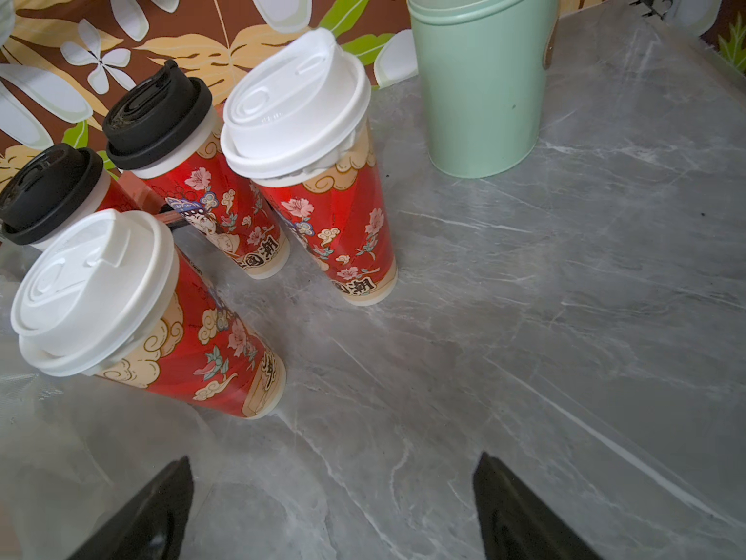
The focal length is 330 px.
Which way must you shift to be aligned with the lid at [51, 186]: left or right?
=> left
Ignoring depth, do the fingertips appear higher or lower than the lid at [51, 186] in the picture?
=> lower
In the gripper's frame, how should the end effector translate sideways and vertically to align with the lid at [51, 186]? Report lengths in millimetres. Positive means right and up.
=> [-197, 46]
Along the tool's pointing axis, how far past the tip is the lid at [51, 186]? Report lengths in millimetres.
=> 176
